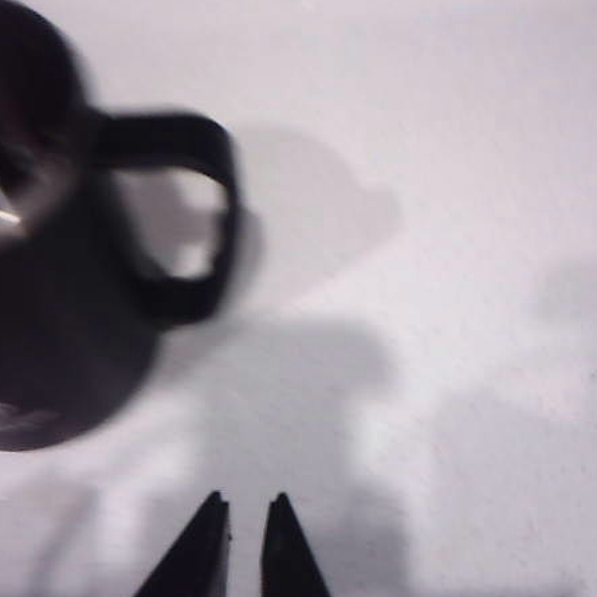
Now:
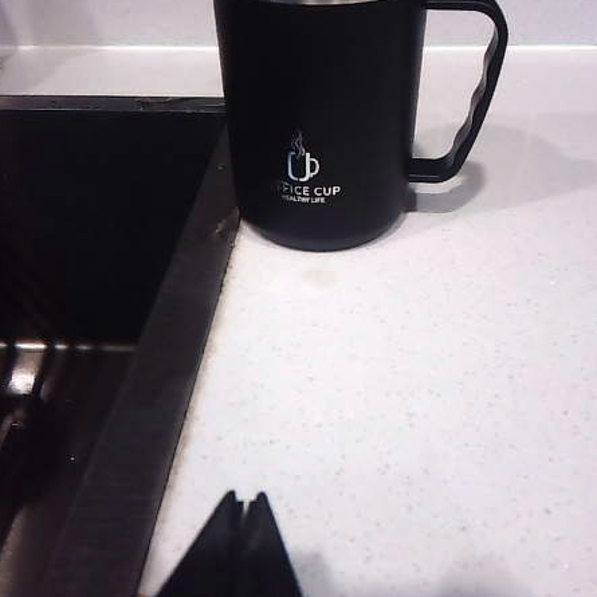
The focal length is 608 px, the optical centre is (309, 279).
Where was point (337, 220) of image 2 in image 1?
[61, 430]
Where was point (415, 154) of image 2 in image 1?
[175, 206]
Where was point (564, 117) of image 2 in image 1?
[357, 100]
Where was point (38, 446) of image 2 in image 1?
out of view
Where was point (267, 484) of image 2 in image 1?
out of view
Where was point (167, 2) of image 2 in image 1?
out of view
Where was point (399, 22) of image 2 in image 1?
[58, 238]
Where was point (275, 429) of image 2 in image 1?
out of view
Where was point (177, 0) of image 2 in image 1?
out of view
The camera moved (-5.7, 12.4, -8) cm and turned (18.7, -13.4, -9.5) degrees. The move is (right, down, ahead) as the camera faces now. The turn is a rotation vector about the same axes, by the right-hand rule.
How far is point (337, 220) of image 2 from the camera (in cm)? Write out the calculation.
Same point in image 1: (61, 430)
Lens distortion: small
Corrected for the turn = (61, 430) rotated by (-18.7, 13.4, 9.5) degrees = (155, 610)
Shift in y = 610 − 220 = 390 px
Pixels from centre = 610 − 279 = 331 px
Depth = (focal length × move down − pixels from centre × move ahead) ÷ shift = (608 × 12.4 − 331 × (-8)) ÷ 390 = (7539.2 − (-2648)) ÷ 390 = 10187.2 ÷ 390 = 26.1 cm
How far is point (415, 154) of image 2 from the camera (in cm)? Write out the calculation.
Same point in image 1: (175, 206)
Lens distortion: small
Corrected for the turn = (175, 206) rotated by (-18.7, 13.4, 9.5) degrees = (316, 397)
Shift in y = 397 − 154 = 243 px
Pixels from centre = 397 − 279 = 118 px
Depth = (focal length × move down − pixels from centre × move ahead) ÷ shift = (608 × 12.4 − 118 × (-8)) ÷ 243 = (7539.2 − (-944)) ÷ 243 = 8483.2 ÷ 243 = 34.9 cm
